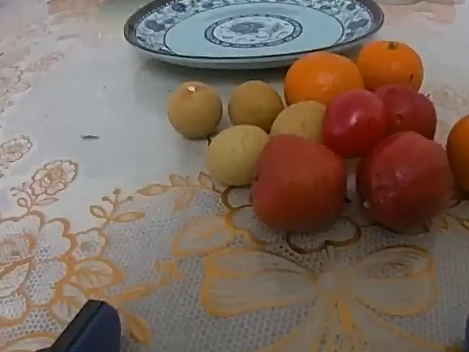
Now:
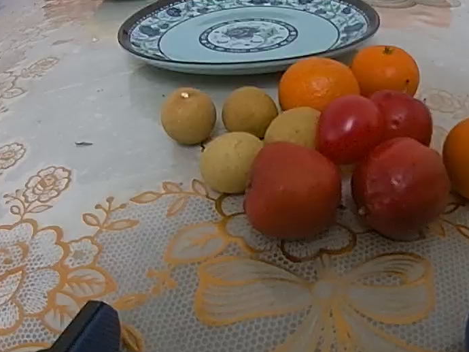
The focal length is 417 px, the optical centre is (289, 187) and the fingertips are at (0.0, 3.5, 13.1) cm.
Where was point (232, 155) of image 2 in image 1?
[239, 149]
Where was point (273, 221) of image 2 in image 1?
[279, 214]
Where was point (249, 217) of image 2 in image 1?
[255, 210]
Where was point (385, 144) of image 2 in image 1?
[389, 138]
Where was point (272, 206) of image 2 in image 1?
[278, 199]
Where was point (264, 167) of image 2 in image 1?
[270, 160]
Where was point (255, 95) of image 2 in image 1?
[261, 89]
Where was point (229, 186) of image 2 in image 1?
[235, 179]
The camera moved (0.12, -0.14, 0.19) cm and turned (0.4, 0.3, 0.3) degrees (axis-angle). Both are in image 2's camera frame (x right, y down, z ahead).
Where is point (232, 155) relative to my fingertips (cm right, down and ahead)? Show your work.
In image 1: (239, 149)
Lens distortion: small
With the camera's turn undone = (239, 149) rotated by (-0.4, -0.3, -0.3) degrees = (237, 152)
Disparity in x = 237 − 232 = 5 px, too small to triangulate
Depth ≈ 14.9 cm
Right of the camera = (x − centre x) × depth / focal length = (232 − 289) × 14.9 / 417 = -2.0 cm
Down from the camera = (y − centre y) × depth / focal length = (155 − 187) × 14.9 / 417 = -1.1 cm
Offset = (right, down, depth) − fingertips = (-2.0, -1.1, 14.9) − (0.0, 3.5, 13.1) = (-2.0, -4.6, 1.8) cm
Would closing now pinch that exact spot? no
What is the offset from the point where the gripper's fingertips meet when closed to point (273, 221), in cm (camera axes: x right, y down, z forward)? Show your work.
In image 1: (279, 214)
Lens distortion: small
With the camera's turn undone = (279, 214) rotated by (-0.4, -0.3, -0.3) degrees = (277, 217)
Disparity in x = 277 − 273 = 4 px, too small to triangulate
Depth ≈ 12.6 cm
Right of the camera = (x − centre x) × depth / focal length = (273 − 289) × 12.6 / 417 = -0.5 cm
Down from the camera = (y − centre y) × depth / focal length = (221 − 187) × 12.6 / 417 = 1.0 cm
Offset = (right, down, depth) − fingertips = (-0.5, 1.0, 12.6) − (0.0, 3.5, 13.1) = (-0.5, -2.5, -0.5) cm
Would closing now pinch that exact spot? no
